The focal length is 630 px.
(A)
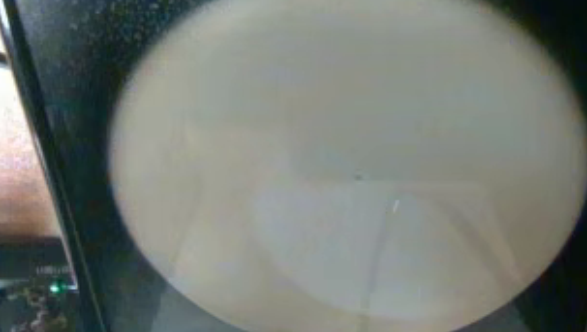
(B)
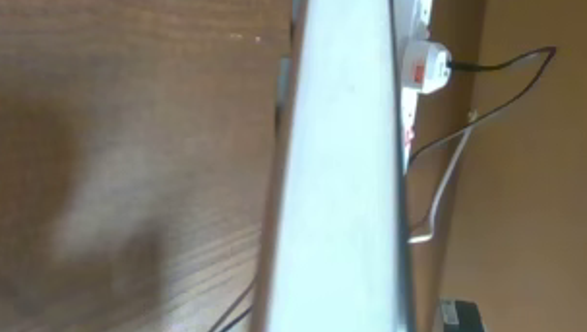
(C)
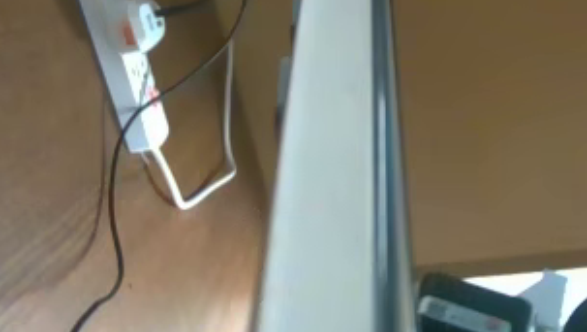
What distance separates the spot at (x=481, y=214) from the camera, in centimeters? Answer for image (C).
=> 101.6
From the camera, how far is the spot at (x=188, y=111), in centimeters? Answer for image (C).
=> 81.8
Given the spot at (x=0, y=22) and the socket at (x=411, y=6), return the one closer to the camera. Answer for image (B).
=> spot at (x=0, y=22)
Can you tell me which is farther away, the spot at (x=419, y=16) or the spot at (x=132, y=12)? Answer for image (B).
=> spot at (x=419, y=16)
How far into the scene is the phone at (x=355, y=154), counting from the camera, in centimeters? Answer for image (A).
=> 7.2
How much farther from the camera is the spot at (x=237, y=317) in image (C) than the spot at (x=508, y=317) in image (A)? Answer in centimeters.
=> 79.1
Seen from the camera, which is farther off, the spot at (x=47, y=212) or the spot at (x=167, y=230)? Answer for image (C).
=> spot at (x=167, y=230)
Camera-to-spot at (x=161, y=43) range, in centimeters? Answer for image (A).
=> 6.5
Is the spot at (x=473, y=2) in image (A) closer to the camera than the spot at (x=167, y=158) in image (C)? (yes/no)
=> yes
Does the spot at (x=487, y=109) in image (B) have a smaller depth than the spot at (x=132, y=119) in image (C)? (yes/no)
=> no
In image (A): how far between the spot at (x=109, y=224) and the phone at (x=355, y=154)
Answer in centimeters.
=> 3.2
